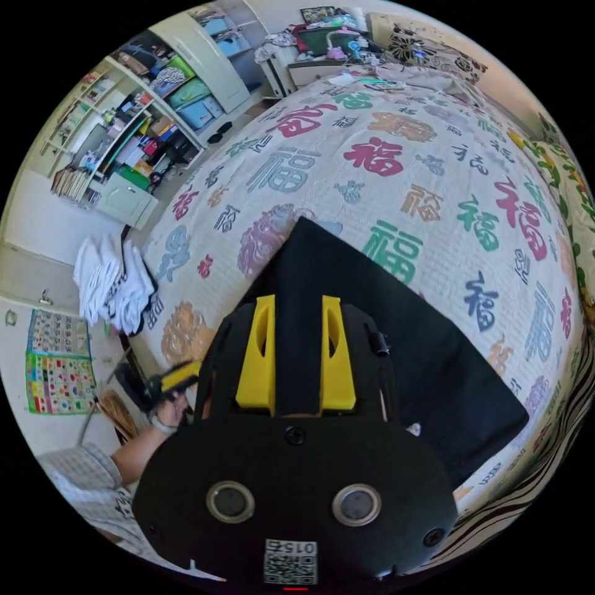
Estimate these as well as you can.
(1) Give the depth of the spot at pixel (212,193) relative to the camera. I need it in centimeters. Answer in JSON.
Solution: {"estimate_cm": 34.7}
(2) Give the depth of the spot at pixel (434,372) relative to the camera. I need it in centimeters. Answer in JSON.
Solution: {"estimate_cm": 17.5}
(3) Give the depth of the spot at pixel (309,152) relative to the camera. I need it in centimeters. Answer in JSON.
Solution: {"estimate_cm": 28.6}
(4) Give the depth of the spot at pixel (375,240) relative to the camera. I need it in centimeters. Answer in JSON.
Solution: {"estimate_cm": 22.6}
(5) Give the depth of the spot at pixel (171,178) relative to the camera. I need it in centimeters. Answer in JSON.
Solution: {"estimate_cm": 127.9}
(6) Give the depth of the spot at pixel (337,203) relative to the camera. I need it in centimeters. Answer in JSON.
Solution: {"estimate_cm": 25.2}
